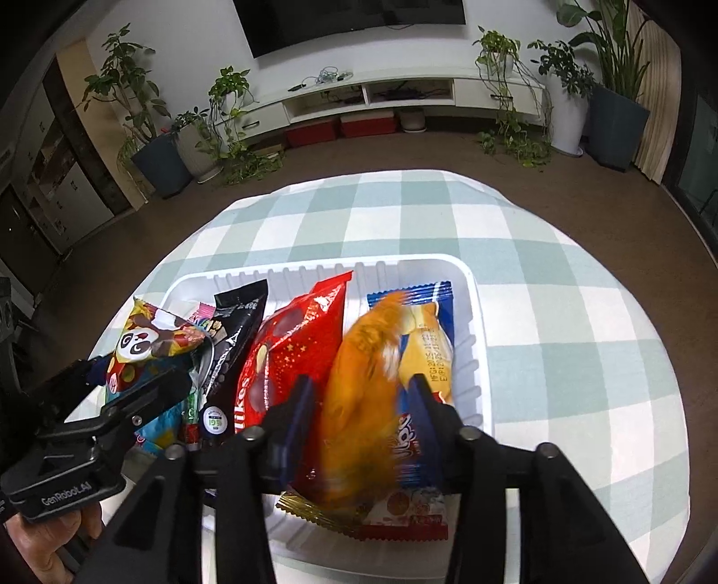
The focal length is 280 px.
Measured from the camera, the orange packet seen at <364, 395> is 5 inches away.
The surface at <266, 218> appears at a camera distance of 12 inches.
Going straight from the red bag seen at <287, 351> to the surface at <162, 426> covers 4 inches.
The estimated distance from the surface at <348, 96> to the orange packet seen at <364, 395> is 73 inches.
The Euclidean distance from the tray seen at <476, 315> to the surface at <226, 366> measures 6 inches.
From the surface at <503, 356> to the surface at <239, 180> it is 69 inches.
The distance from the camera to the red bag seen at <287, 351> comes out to 5 inches.
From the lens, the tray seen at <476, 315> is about 6 inches away.
